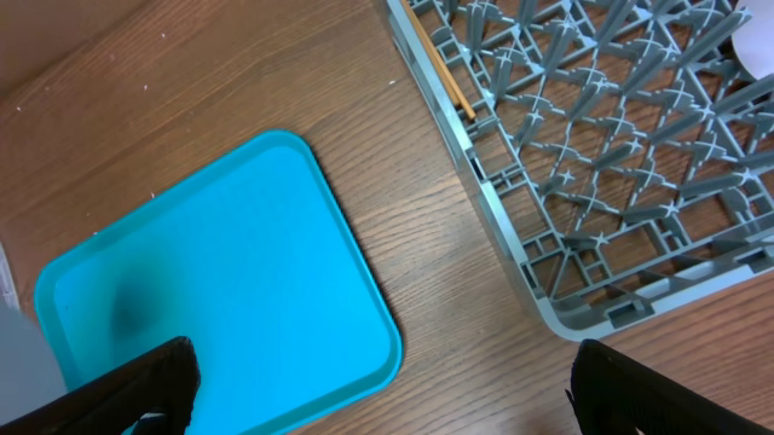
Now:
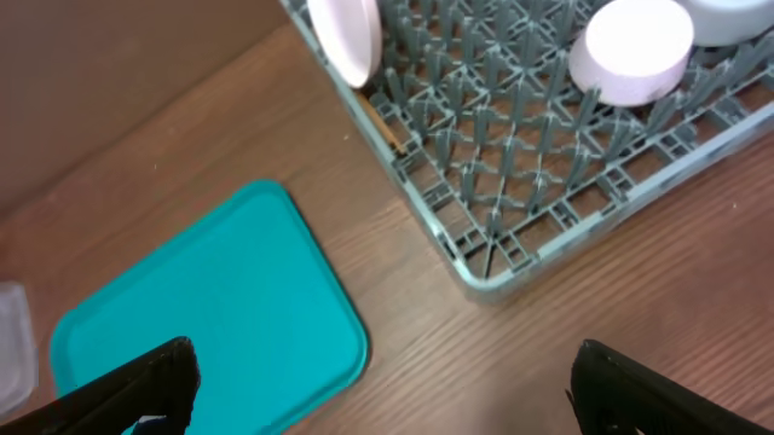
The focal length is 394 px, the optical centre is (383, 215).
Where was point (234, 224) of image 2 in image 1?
[243, 178]
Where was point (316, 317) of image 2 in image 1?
[342, 306]
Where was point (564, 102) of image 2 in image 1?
[701, 72]
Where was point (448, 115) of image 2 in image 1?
[535, 71]
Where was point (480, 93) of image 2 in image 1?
[585, 44]
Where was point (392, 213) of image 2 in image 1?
[445, 192]
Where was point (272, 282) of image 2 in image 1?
[291, 257]
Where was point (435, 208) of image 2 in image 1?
[502, 196]
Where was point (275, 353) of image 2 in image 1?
[292, 339]
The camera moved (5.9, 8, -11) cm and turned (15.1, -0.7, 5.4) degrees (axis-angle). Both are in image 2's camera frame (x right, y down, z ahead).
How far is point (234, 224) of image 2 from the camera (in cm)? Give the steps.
In image 1: (243, 178)
Lens distortion: small
With the camera's turn undone = (243, 178) rotated by (-15.1, 0.7, -5.4) degrees = (248, 296)
Parallax in y = 296 - 224 = 72 px
Pixels from centre = 296 - 215 = 81 px
Depth = (focal length × move down - pixels from centre × move ahead) / parallax = (394 × 8 - 81 × (-11)) / 72 = (3152 - (-891)) / 72 = 4043 / 72 = 56.2 cm
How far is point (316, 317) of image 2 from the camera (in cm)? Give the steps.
In image 1: (342, 306)
Lens distortion: small
With the camera's turn undone = (342, 306) rotated by (-15.1, 0.7, -5.4) degrees = (358, 429)
Parallax in y = 429 - 317 = 112 px
Pixels from centre = 429 - 215 = 214 px
Depth = (focal length × move down - pixels from centre × move ahead) / parallax = (394 × 8 - 214 × (-11)) / 112 = (3152 - (-2354)) / 112 = 5506 / 112 = 49.2 cm
